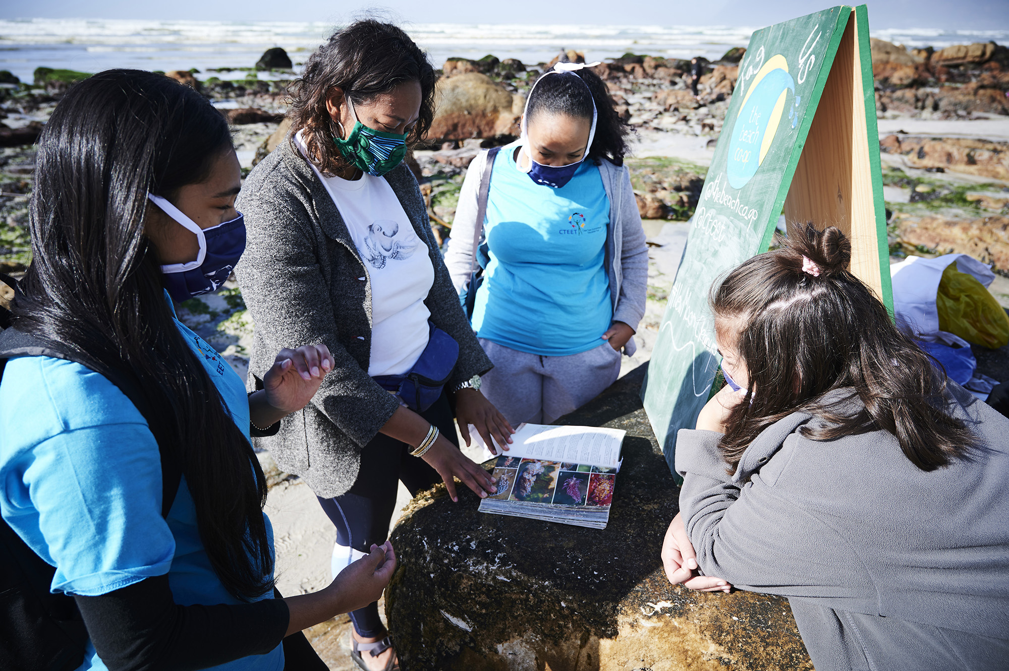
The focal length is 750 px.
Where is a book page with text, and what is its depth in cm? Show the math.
Location: (562, 444)
Endpoints: (471, 438), (618, 446)
Span in the image = sqrt((618 - 471)^2 + (446 - 438)^2) = 147 px
Real span: about 24.6 cm
Depth = focal length * real span / span in the image = 750 * 24.6 / 147 = 125.5 cm
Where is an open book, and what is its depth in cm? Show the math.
Location: (557, 475)
Endpoints: (480, 503), (619, 467)
Span in the image = sqrt((619 - 480)^2 + (503 - 467)^2) = 144 px
Real span: about 22.7 cm
Depth = focal length * real span / span in the image = 750 * 22.7 / 144 = 118.2 cm
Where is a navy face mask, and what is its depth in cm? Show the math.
Location: (208, 257)
Endpoints: (185, 299), (238, 212)
Span in the image = sqrt((238 - 185)^2 + (299 - 212)^2) = 102 px
Real span: about 11.3 cm
Depth = focal length * real span / span in the image = 750 * 11.3 / 102 = 83.1 cm
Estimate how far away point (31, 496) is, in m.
0.66
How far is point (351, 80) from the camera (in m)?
1.08
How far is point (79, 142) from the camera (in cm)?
70.9
